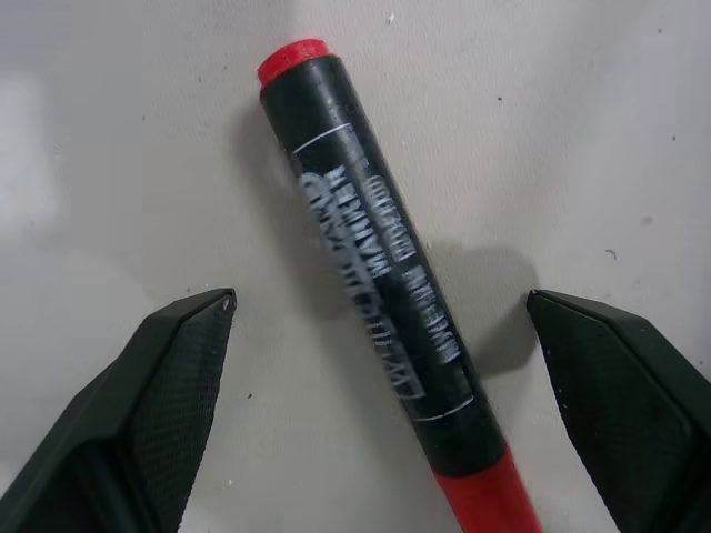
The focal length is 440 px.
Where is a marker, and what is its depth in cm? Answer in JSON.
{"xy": [309, 100], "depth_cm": 8.1}
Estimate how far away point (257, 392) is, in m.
0.105
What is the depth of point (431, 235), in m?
0.100
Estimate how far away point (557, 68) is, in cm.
9.5
